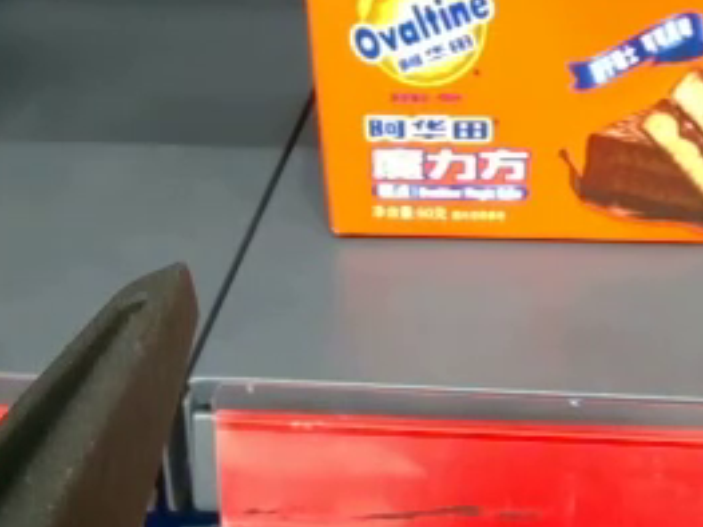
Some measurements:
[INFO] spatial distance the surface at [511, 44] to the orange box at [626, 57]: 3.5cm
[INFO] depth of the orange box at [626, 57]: 25.6cm
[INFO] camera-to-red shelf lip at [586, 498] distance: 23.1cm
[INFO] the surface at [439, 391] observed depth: 23.7cm
